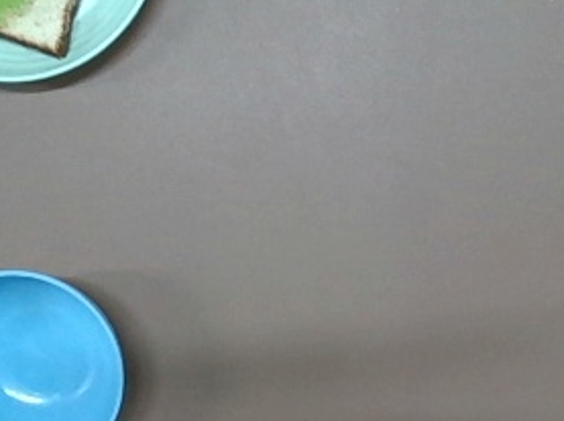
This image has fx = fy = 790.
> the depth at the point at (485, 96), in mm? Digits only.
524
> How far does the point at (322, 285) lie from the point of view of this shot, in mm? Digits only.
534
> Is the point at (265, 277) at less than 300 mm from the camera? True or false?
False
